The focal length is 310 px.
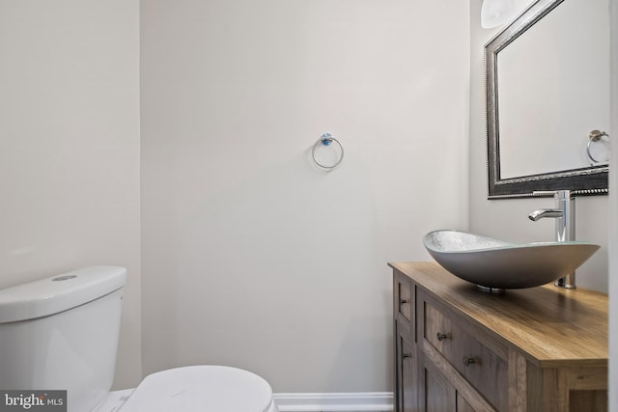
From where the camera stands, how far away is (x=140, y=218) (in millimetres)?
1562

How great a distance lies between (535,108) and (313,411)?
1639 mm

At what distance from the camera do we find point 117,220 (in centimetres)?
140

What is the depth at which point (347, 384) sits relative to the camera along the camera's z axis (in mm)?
1568

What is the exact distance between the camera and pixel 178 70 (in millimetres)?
1560

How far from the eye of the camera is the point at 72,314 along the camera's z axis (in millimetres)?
872

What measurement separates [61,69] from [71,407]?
109 centimetres

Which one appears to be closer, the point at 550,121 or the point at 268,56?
the point at 550,121

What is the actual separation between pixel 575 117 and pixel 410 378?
3.32 ft

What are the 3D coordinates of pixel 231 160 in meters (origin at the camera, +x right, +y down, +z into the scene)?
(-0.39, -0.23, 1.57)

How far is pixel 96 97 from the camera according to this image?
127 centimetres

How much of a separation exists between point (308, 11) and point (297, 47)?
189 millimetres

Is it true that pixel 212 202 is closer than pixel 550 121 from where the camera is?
No

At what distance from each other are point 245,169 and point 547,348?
4.39 ft

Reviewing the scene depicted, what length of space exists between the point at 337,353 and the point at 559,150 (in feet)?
4.18

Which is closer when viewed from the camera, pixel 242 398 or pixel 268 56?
pixel 242 398

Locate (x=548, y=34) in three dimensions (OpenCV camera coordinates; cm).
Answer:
(80, -57, 104)

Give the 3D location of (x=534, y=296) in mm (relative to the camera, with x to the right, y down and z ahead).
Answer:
(591, 238, 815)

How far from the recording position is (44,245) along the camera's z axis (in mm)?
1032

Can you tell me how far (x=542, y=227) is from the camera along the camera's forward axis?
1084 millimetres

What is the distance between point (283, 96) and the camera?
156 centimetres
